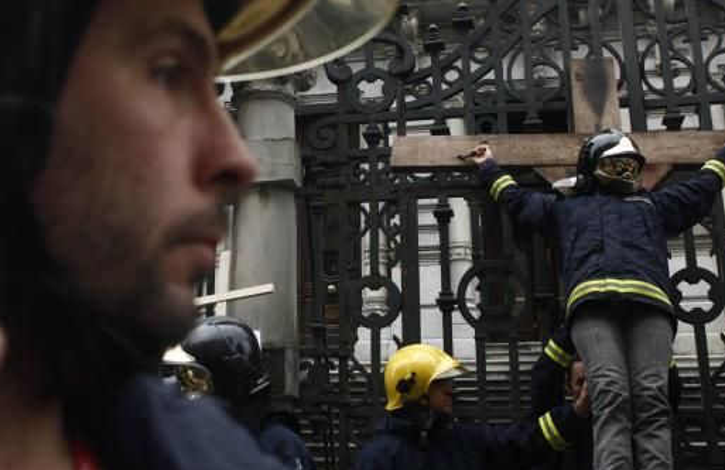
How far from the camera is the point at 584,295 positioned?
4.53 metres

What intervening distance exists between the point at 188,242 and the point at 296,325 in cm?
492

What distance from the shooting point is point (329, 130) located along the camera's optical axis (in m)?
5.79

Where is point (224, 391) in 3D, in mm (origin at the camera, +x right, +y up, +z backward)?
(-744, -836, -4843)

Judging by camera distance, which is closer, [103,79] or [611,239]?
[103,79]

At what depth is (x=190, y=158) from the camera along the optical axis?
3.39ft

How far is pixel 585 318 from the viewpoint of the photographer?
4608 millimetres

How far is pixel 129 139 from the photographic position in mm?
965

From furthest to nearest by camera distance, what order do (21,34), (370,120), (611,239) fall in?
(370,120) → (611,239) → (21,34)

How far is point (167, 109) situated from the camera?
1009 millimetres

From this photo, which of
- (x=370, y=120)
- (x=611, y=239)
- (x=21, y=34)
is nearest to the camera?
(x=21, y=34)

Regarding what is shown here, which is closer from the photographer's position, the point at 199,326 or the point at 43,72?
the point at 43,72

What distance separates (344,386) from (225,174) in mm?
4311

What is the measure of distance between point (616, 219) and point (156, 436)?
3945 millimetres

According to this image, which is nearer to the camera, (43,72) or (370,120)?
(43,72)

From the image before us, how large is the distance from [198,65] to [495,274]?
4.69 metres

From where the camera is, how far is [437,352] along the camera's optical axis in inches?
181

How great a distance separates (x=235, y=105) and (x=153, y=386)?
5123mm

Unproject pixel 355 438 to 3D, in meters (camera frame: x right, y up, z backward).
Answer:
(-0.06, -1.27, -5.81)

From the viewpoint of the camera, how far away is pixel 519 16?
6.09 metres

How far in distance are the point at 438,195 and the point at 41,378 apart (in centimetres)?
469

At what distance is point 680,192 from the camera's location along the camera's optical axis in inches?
195

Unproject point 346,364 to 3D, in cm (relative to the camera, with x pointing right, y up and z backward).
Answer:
(-10, -74, -526)
